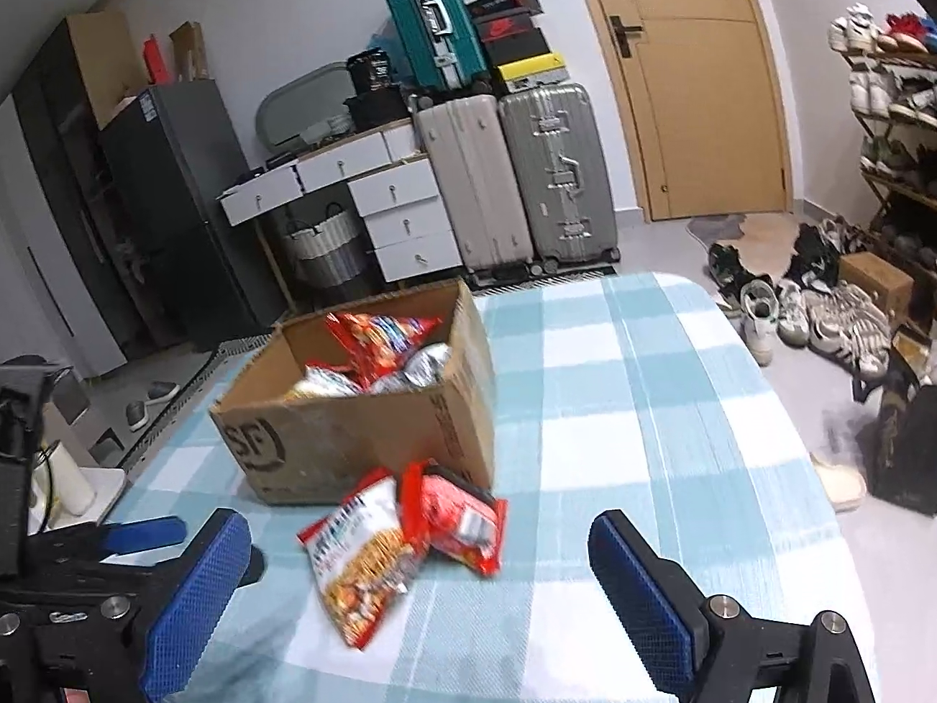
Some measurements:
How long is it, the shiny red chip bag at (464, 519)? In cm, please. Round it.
The longest measurement of the shiny red chip bag at (464, 519) is around 8 centimeters.
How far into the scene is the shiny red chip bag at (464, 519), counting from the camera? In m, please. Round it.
In this image, the depth of the shiny red chip bag at (464, 519) is roughly 0.28 meters.
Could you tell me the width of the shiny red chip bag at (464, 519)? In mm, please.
The true width of the shiny red chip bag at (464, 519) is 50 millimeters.
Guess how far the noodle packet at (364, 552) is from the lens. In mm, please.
The noodle packet at (364, 552) is at a depth of 269 millimeters.
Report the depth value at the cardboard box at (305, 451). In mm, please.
The cardboard box at (305, 451) lies at roughly 346 millimeters from the camera.
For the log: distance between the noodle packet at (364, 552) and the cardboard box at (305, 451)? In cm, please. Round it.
Straight-line distance, the noodle packet at (364, 552) to the cardboard box at (305, 451): 11 centimeters.
